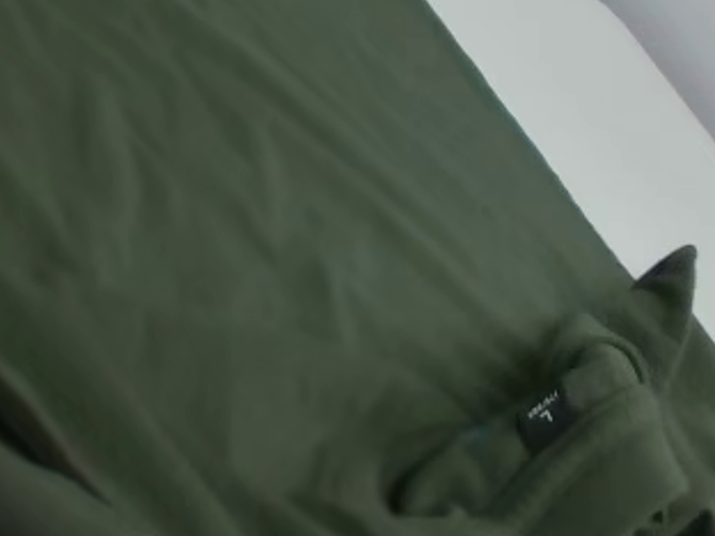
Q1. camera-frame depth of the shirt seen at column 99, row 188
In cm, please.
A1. Around 35.9cm.

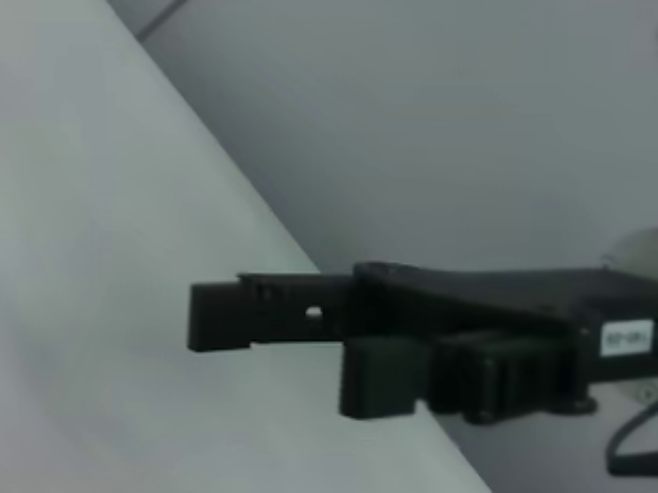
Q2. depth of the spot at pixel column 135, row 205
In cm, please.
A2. Around 57.9cm.

